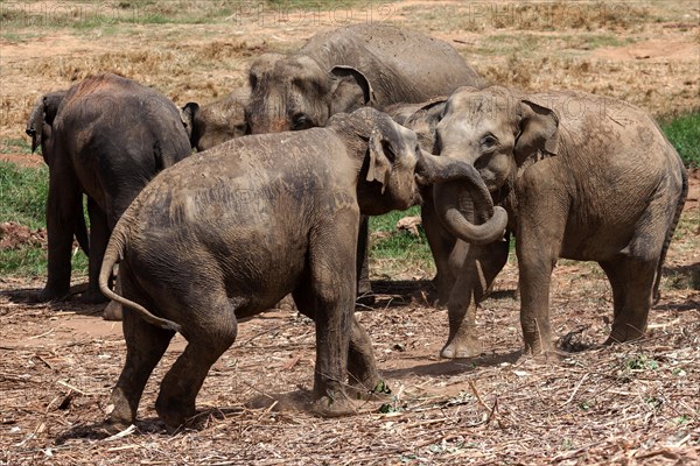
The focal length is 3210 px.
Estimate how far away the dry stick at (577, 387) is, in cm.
1442.2
